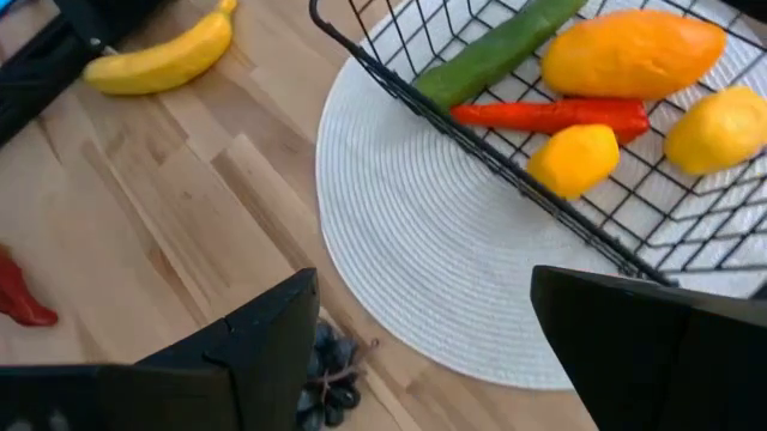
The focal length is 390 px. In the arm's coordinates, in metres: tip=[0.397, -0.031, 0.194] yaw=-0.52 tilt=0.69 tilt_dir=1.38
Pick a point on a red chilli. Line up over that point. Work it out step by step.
Red chilli: at (551, 116)
Spot straight below the gripper: (471, 313)
Offset right in the image: about 0.072 m
Offset up in the image: about 0.147 m
Image right, in the arm's axes = (cos(yaw), sin(yaw)) = (cos(-0.52), sin(-0.52)) = (0.868, -0.497)
Image up, in the arm's axes = (-sin(yaw), cos(yaw)) = (0.497, 0.868)
Move = offset right * image right + offset up * image up = 0.072 * (0.868, -0.497) + 0.147 * (0.497, 0.868) = (0.136, 0.092) m
Goal = tip + move = (0.397, -0.031) + (0.136, 0.092) = (0.533, 0.061) m
Distance to move = sqrt(0.136^2 + 0.092^2) = 0.164 m
Lined up before moving (within 0.02 m)? 0.164 >= 0.02, so no
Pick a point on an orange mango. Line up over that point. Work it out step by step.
Orange mango: at (629, 54)
Spot straight below the gripper: (471, 313)
Offset right in the image: about 0.122 m
Offset up in the image: about 0.170 m
Image right, in the arm's axes = (cos(yaw), sin(yaw)) = (cos(-0.52), sin(-0.52)) = (0.868, -0.497)
Image up, in the arm's axes = (-sin(yaw), cos(yaw)) = (0.497, 0.868)
Move = offset right * image right + offset up * image up = 0.122 * (0.868, -0.497) + 0.170 * (0.497, 0.868) = (0.190, 0.087) m
Goal = tip + move = (0.397, -0.031) + (0.190, 0.087) = (0.587, 0.056) m
Distance to move = sqrt(0.190^2 + 0.087^2) = 0.209 m
Lined up before moving (within 0.02 m)? 0.209 >= 0.02, so no
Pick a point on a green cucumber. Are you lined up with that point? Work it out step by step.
Green cucumber: at (503, 48)
Spot straight below the gripper: (471, 313)
Offset right in the image: about 0.041 m
Offset up in the image: about 0.207 m
Image right, in the arm's axes = (cos(yaw), sin(yaw)) = (cos(-0.52), sin(-0.52)) = (0.868, -0.497)
Image up, in the arm's axes = (-sin(yaw), cos(yaw)) = (0.497, 0.868)
Move = offset right * image right + offset up * image up = 0.041 * (0.868, -0.497) + 0.207 * (0.497, 0.868) = (0.138, 0.159) m
Goal = tip + move = (0.397, -0.031) + (0.138, 0.159) = (0.535, 0.128) m
Distance to move = sqrt(0.138^2 + 0.159^2) = 0.211 m
Lined up (within 0.02 m)? 0.211 >= 0.02, so no
